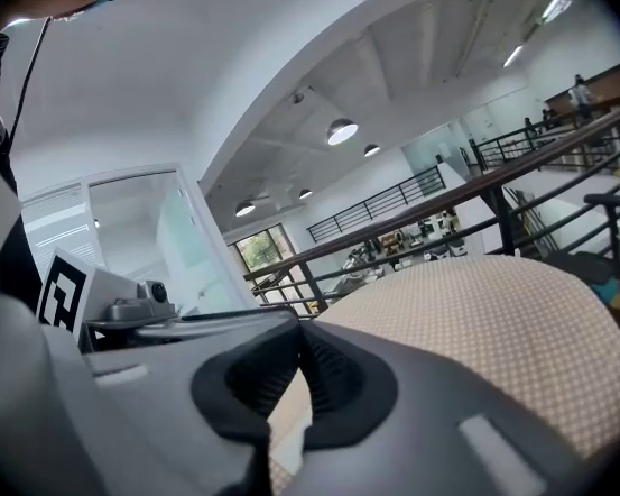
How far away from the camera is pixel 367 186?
6.99 meters

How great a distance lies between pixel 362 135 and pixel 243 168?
481.0 centimetres

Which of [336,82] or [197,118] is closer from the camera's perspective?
[197,118]

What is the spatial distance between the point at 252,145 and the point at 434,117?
22.316ft

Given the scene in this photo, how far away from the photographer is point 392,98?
14.859 feet

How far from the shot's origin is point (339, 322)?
28.07 inches

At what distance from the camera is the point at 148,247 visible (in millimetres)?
1193

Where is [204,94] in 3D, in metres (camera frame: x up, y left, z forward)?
(1.710, 1.180, 1.252)

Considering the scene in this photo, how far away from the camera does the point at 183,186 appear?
1.51 m

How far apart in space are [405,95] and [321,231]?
22.817 feet

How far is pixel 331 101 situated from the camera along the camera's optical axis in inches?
146.49

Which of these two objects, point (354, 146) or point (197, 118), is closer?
point (197, 118)

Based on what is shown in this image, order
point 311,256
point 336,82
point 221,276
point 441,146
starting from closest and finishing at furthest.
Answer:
1. point 311,256
2. point 221,276
3. point 336,82
4. point 441,146

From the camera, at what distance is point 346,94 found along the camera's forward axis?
12.086 ft

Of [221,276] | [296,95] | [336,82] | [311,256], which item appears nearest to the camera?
[311,256]

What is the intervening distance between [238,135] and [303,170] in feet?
19.64

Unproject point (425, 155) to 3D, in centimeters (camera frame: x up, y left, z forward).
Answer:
(381.8, -497.6, 580.6)

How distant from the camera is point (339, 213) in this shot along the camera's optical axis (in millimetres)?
7758

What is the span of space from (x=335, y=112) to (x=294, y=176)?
3127mm

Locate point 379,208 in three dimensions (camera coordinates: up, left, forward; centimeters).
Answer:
(170.9, -306.5, 700.9)

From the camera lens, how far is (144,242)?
1162 mm

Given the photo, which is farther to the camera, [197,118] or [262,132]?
[262,132]

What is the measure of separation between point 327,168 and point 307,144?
6.355 feet
